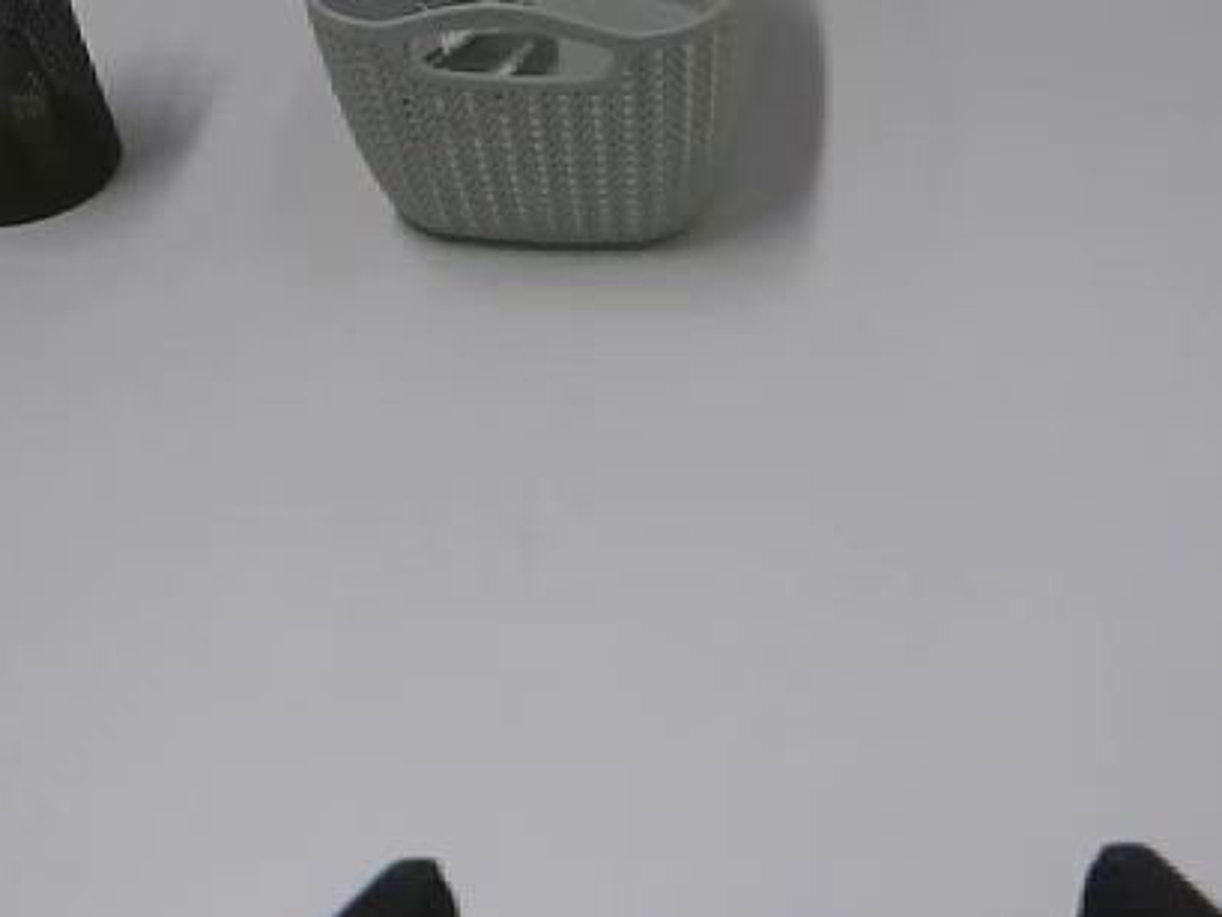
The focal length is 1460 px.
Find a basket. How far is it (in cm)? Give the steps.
Pixel: (548, 117)
Edge pixels: (348, 125), (733, 125)
Size in pixels = 733 - 348 = 385 px
Physical size ≈ 12.8 cm
Depth = focal length * physical size / size in pixels = 1460 * 12.8 / 385 = 48.5 cm
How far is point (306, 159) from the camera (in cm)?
55.5
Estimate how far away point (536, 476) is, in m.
0.456
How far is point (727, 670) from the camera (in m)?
0.411
